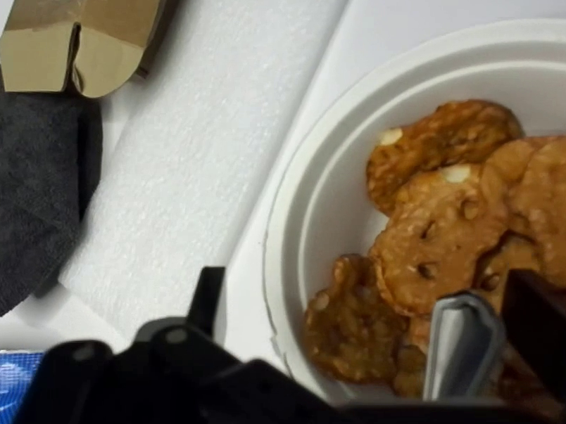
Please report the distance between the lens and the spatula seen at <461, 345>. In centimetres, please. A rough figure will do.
about 14 cm
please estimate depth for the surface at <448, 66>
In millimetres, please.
about 190 mm
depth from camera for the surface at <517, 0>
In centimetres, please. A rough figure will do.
about 24 cm
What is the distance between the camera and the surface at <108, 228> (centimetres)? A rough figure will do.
about 32 cm
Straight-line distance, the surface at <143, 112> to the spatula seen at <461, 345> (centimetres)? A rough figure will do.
about 25 cm
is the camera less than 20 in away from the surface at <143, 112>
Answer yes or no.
yes
